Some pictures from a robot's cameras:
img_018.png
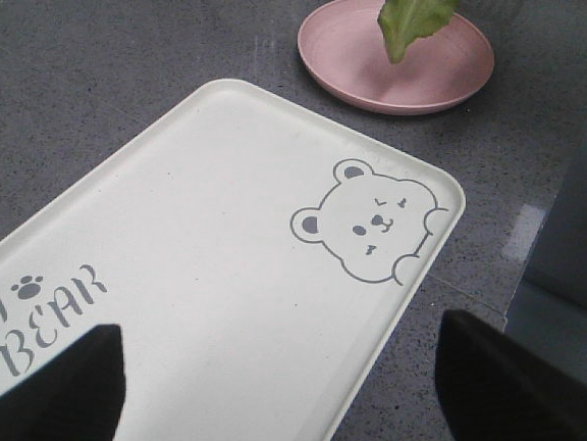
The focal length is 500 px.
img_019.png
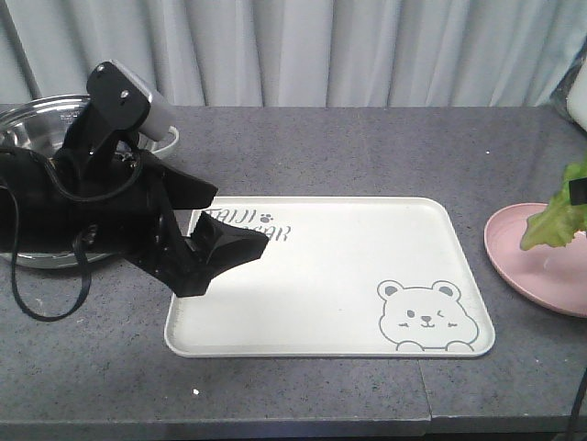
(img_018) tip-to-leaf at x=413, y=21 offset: right: 11.8 cm, up: 7.2 cm, forward: 35.1 cm
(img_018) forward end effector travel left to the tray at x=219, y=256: 24.2 cm
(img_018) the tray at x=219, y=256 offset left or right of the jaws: left: 4.0 cm
